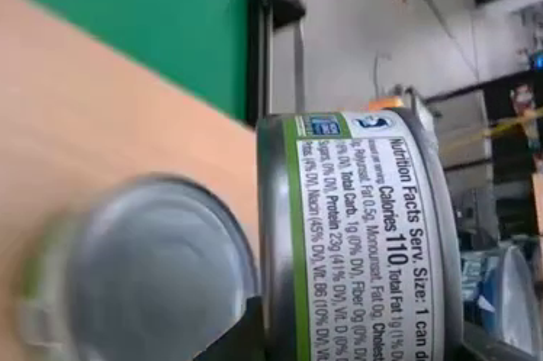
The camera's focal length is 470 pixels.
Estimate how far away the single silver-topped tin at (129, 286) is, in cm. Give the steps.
Physical size ≈ 8.0 cm
Opposite edges: (38, 355), (228, 212)
Size in the image = √((228 − 38)² + (355 − 212)²) = 238 px
Depth = focal length × physical size / size in the image = 470 × 8.0 / 238 = 15.8 cm
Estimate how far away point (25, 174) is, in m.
0.153
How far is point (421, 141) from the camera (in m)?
0.096
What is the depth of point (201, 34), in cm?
45.0
